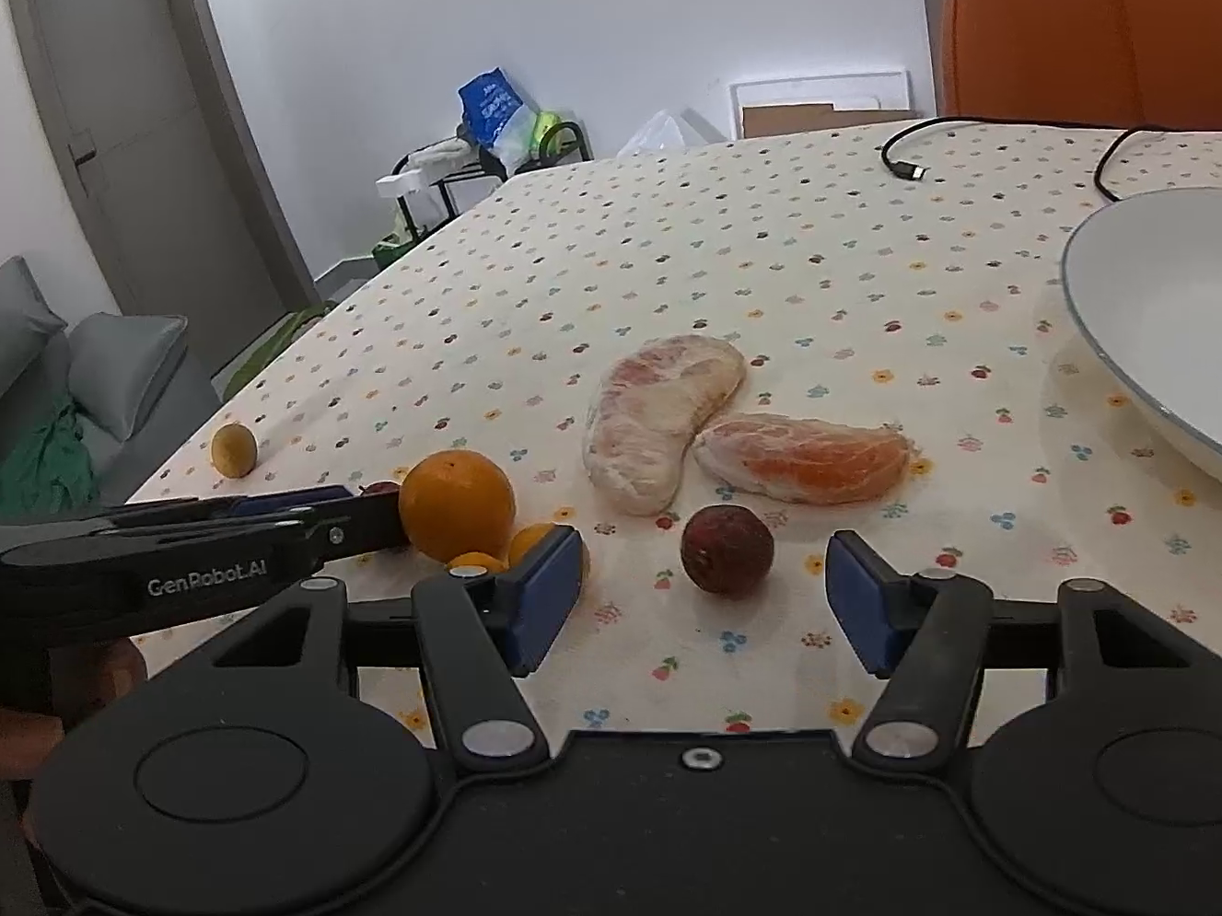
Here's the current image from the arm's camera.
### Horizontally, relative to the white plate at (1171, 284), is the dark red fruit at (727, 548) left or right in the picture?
left

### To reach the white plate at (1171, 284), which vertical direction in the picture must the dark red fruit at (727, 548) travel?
up

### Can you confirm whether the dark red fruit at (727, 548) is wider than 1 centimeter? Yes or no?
yes

